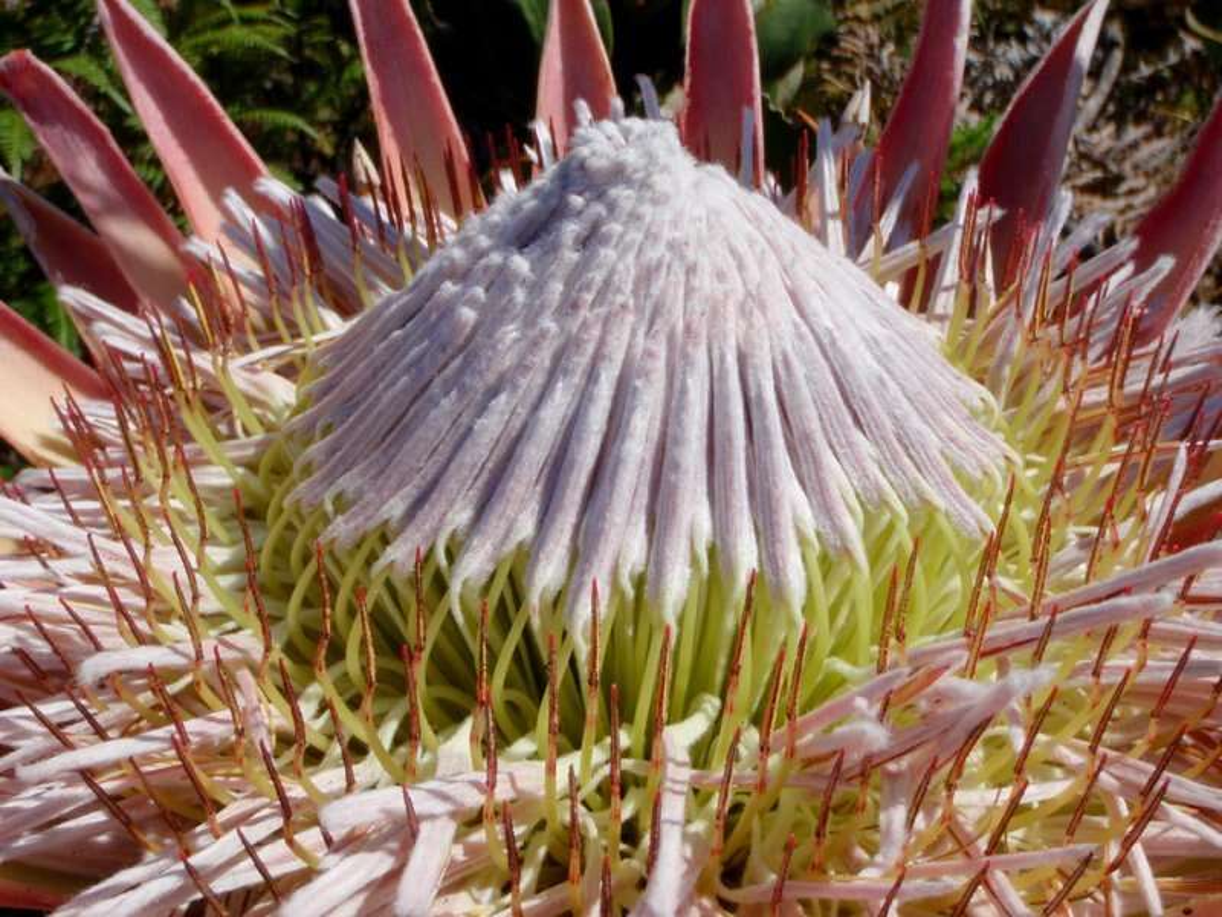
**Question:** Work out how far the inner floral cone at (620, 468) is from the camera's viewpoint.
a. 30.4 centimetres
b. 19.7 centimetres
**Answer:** b

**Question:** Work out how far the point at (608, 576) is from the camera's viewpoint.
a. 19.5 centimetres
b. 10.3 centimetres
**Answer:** a

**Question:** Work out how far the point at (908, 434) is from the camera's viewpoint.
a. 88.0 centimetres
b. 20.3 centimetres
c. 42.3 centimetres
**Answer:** b

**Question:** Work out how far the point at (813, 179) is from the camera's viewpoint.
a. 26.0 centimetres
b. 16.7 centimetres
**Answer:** a

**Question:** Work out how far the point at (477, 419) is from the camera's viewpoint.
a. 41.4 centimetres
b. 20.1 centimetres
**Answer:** b

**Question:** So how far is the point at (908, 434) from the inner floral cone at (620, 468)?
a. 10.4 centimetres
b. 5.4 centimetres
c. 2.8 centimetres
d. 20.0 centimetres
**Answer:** c

